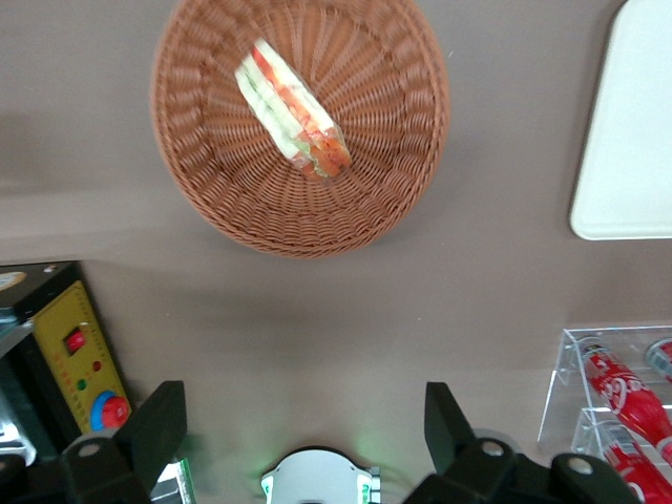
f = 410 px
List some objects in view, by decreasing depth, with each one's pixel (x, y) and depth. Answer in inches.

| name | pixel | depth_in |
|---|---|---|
| clear acrylic container | [573, 411] | 24.6 |
| red soda bottle | [620, 448] | 19.6 |
| white tray | [624, 191] | 18.9 |
| black and yellow machine | [61, 381] | 18.8 |
| red soda bottle | [629, 398] | 18.5 |
| brown wicker basket | [377, 66] | 16.5 |
| wrapped sandwich | [298, 125] | 13.4 |

